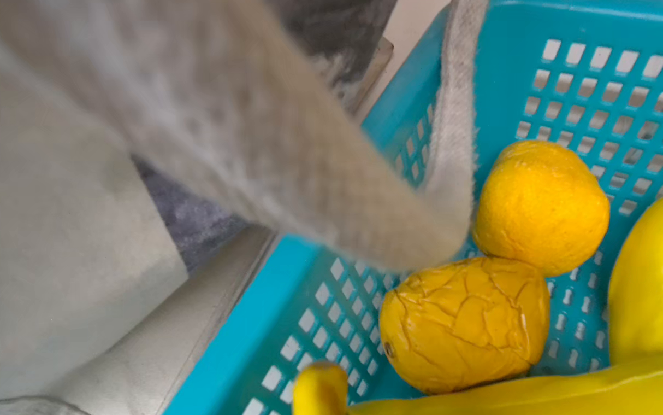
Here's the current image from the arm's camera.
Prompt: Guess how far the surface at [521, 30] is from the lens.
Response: That's 0.19 metres.

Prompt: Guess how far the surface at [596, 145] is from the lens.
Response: That's 0.20 metres.

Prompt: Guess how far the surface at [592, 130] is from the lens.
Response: That's 0.19 metres.

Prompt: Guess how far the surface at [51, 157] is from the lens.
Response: That's 0.09 metres.

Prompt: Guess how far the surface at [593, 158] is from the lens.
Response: That's 0.20 metres.

